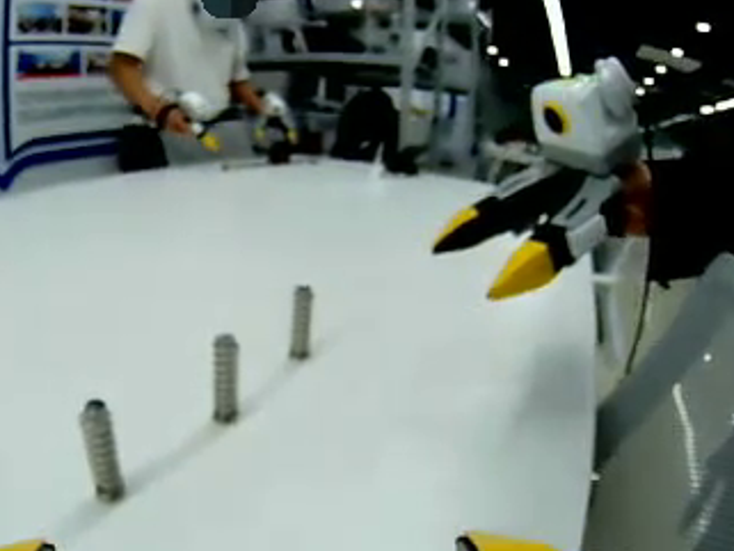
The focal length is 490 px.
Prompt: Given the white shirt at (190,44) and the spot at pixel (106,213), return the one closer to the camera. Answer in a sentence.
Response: Measured from the camera, the closer of the white shirt at (190,44) and the spot at pixel (106,213) is the spot at pixel (106,213).

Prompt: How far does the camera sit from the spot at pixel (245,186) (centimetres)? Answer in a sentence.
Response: The spot at pixel (245,186) is at a depth of 111.0 cm.

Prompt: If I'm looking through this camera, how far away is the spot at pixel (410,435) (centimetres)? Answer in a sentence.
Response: The spot at pixel (410,435) has a depth from the camera of 30.3 cm.

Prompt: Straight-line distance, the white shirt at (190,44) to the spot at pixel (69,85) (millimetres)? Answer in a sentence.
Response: The segment joining the white shirt at (190,44) and the spot at pixel (69,85) has a length of 1161 mm.

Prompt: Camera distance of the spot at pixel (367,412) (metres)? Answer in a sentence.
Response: Relative to the camera, the spot at pixel (367,412) sits at a depth of 0.321 m.

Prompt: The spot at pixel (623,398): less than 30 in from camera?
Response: Yes.

